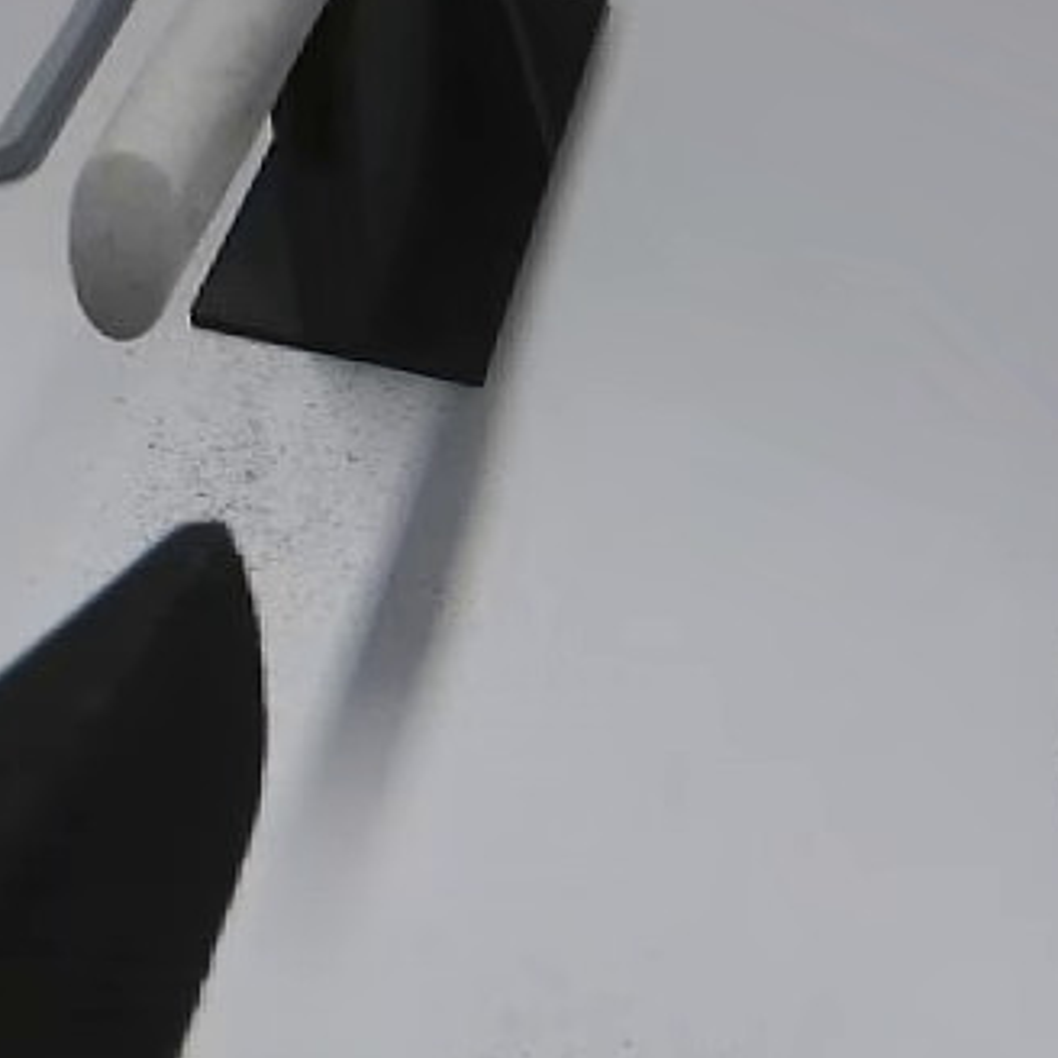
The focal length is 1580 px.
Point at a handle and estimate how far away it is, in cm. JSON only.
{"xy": [156, 175], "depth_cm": 25.8}
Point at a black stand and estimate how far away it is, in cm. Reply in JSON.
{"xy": [379, 240], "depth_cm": 39.1}
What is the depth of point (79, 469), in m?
0.387
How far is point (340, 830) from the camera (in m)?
0.342
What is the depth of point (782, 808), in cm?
35.6
